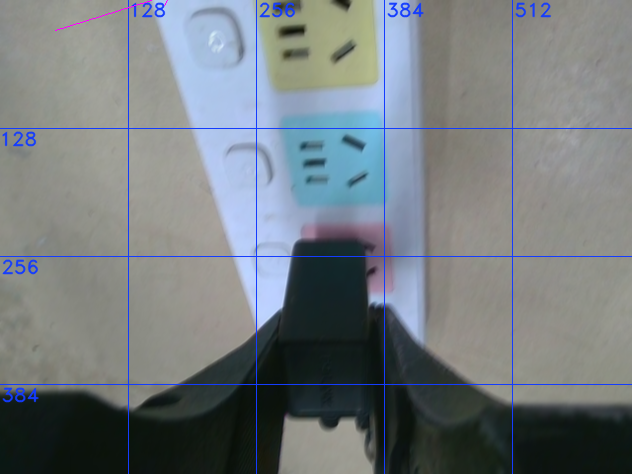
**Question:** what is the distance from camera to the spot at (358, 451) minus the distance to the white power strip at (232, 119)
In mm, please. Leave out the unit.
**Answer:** 162

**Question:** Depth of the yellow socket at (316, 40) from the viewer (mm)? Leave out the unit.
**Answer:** 124

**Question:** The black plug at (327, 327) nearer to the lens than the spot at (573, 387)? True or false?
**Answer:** true

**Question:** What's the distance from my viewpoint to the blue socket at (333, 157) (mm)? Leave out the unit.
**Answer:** 144

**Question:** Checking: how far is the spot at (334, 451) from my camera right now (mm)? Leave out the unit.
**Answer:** 311

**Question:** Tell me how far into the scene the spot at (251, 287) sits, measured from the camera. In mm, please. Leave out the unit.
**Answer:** 186

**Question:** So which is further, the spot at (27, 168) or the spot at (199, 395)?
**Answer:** spot at (27, 168)

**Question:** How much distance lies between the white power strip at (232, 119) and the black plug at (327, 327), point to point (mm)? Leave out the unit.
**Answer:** 76

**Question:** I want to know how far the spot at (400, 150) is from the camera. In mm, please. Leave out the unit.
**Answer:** 138

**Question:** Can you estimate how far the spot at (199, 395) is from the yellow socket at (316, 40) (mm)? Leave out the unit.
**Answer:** 100

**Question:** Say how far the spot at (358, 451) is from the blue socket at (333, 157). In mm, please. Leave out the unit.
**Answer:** 246

